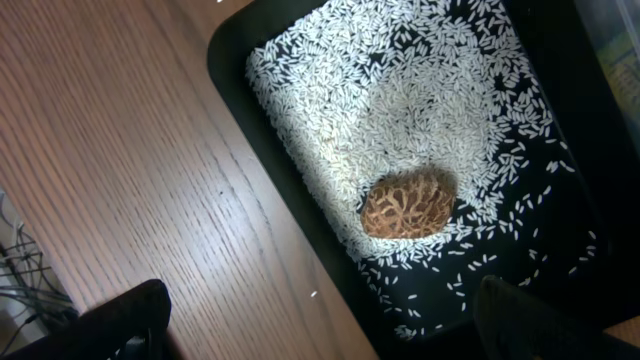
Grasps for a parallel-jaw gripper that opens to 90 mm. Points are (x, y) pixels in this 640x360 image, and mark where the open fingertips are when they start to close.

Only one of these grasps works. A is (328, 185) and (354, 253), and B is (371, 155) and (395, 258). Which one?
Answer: B

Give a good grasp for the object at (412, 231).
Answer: [[404, 159], [408, 245]]

